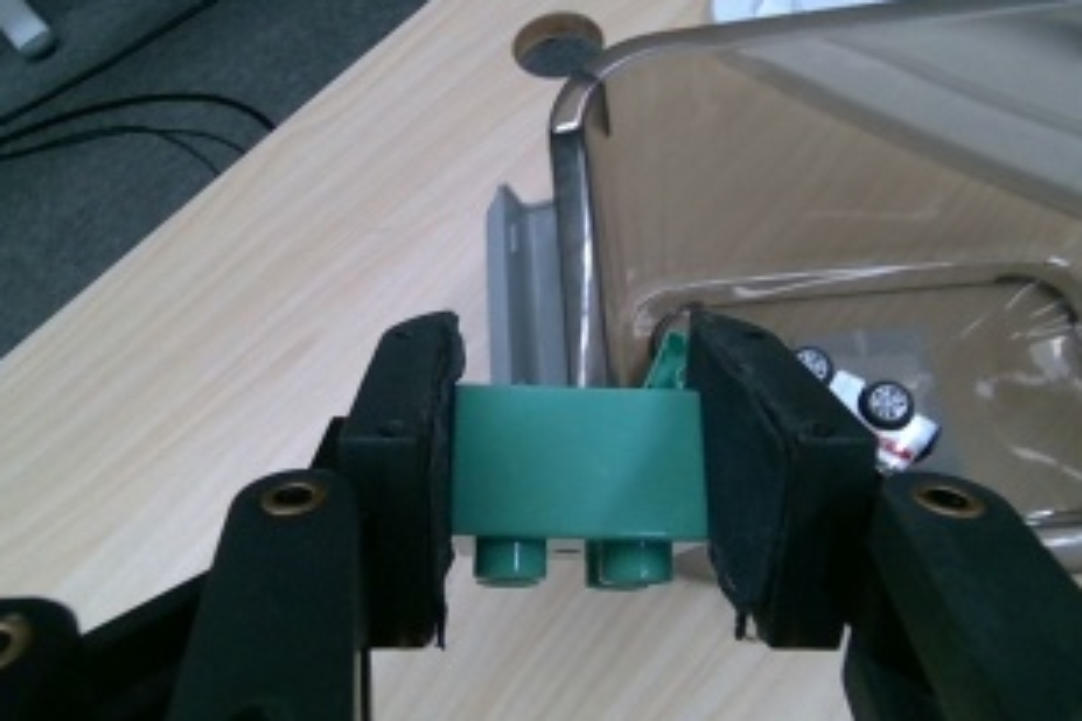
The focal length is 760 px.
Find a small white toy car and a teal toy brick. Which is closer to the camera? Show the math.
Small white toy car: at (877, 397), depth: about 25.7 cm
Teal toy brick: at (576, 463), depth: about 9.4 cm
Depths: 9.4 < 25.7
Answer: teal toy brick
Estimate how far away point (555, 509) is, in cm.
9.2
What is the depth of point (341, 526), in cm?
6.7
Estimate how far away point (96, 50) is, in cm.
140.9
